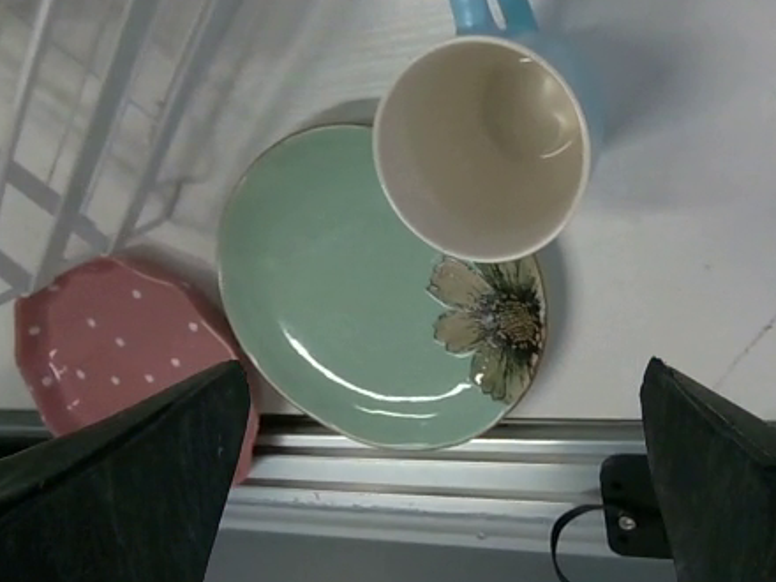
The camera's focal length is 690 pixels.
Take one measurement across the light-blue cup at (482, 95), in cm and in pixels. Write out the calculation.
Actual size: about 7.3 cm
Opposite edges: (411, 65), (598, 144)
Size in the image = sqrt((598 - 411)^2 + (144 - 65)^2) = 203 px
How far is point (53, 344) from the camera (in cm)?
49.8
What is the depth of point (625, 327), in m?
0.376
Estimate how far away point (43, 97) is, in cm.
42.2
